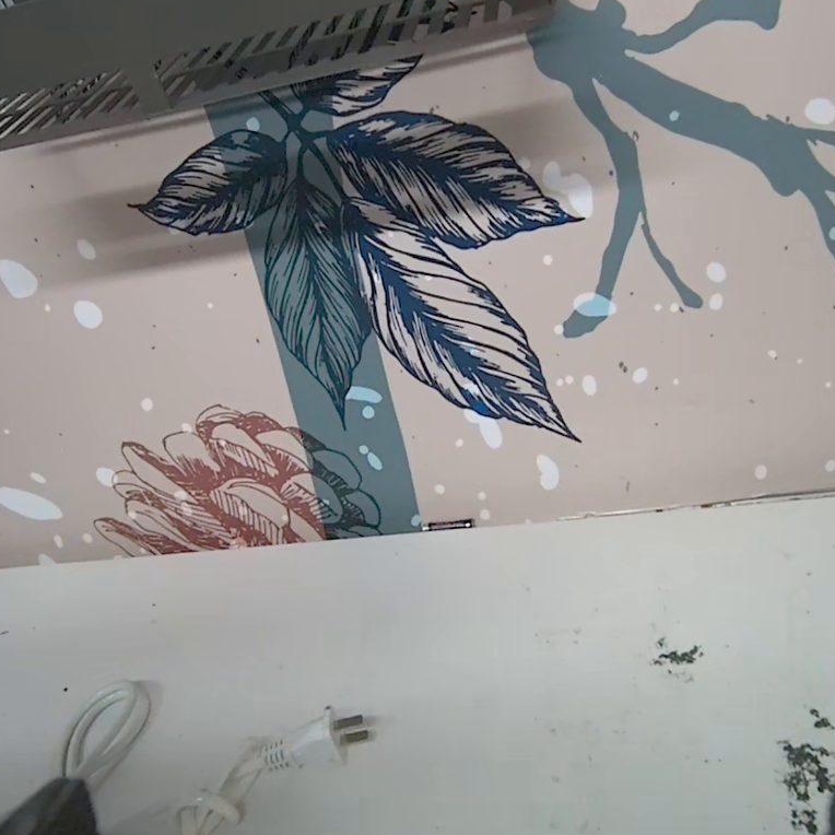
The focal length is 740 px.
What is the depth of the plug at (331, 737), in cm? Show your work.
Physical size ≈ 5.7 cm
Edge pixels: (274, 770), (364, 719)
Size in pixels = √((364 - 274)² + (770 - 719)²) = 103 px
Distance from the camera = focal length × physical size / size in pixels = 740 × 5.7 / 103 = 41.0 cm
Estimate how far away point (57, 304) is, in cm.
60.2
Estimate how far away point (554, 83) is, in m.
0.491
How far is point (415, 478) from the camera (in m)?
0.618
